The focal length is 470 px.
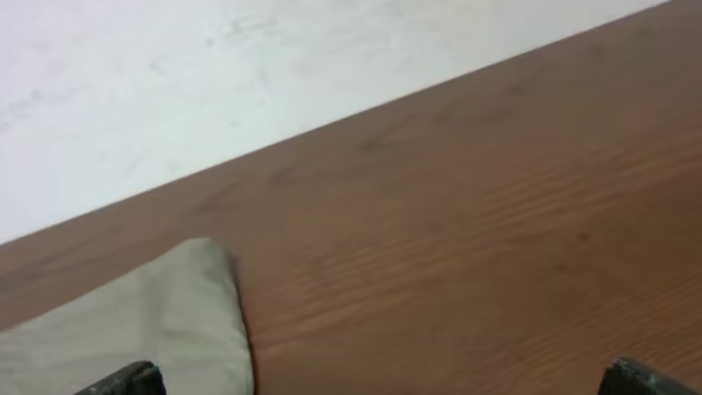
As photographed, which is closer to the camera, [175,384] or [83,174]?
[175,384]

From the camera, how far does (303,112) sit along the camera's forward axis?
61.0cm

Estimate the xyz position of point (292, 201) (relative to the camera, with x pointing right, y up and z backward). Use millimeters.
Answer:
(-60, -5, -486)

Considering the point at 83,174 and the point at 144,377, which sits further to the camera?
the point at 83,174

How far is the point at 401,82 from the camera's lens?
2.064 ft

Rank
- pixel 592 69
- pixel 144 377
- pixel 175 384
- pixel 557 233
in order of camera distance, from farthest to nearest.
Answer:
pixel 592 69
pixel 557 233
pixel 175 384
pixel 144 377

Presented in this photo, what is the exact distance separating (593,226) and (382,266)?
0.544ft

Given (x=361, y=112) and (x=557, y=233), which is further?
(x=361, y=112)

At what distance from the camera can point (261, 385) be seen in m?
0.303

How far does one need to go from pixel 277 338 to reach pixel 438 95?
40.2 cm

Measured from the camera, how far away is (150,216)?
539 millimetres

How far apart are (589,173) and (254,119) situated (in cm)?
39.1

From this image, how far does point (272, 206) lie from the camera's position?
1.602 ft

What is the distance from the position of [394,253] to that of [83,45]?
15.69 inches

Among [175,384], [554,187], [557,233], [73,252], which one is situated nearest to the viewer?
[175,384]

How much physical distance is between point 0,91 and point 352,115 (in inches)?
15.12

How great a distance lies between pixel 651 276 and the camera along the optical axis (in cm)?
29.2

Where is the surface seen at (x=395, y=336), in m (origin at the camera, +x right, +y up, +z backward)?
(0.030, -0.093, -0.308)

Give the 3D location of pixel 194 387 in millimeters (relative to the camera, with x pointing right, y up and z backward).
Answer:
(-96, -116, -286)

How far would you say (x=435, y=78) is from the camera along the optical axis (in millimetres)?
640

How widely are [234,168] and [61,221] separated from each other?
0.220 meters

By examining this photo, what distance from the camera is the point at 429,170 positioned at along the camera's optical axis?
1.541 feet

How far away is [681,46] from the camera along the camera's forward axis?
1.838ft
